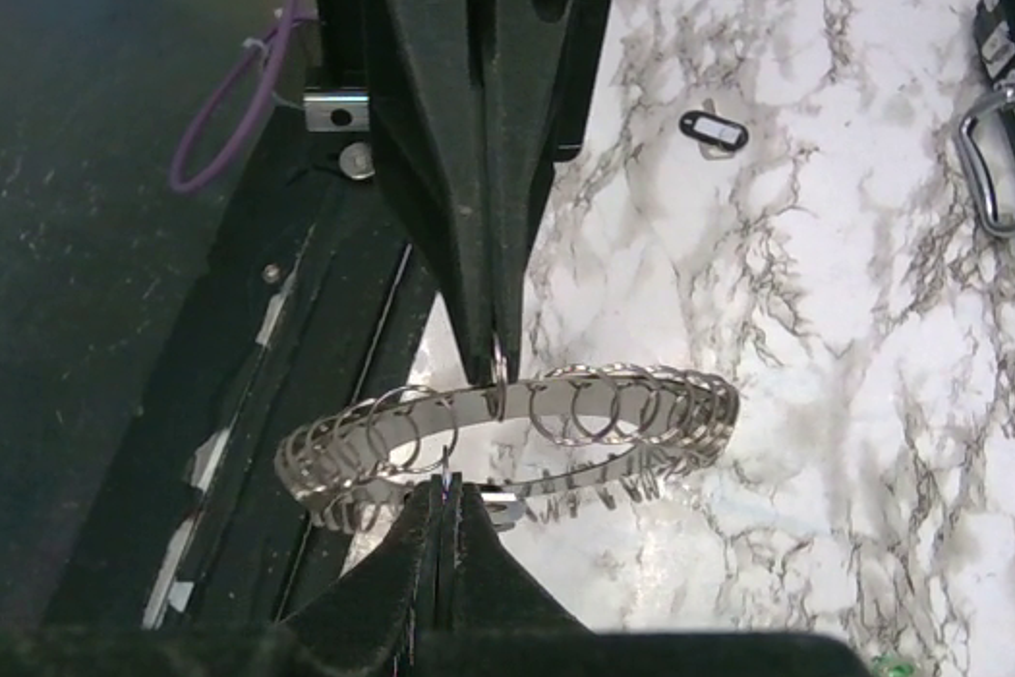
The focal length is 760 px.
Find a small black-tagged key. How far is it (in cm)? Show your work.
Position in the image: (727, 136)
Endpoints: (680, 118), (746, 142)
Span in pixels = √((746 − 680)² + (142 − 118)²) = 70 px
True span ≈ 4.8 cm
Distance from the camera = focal length × true span / span in pixels = 760 × 4.8 / 70 = 52.1 cm
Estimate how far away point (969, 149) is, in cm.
50.6
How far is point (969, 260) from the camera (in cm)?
48.3
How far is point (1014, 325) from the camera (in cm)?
46.5
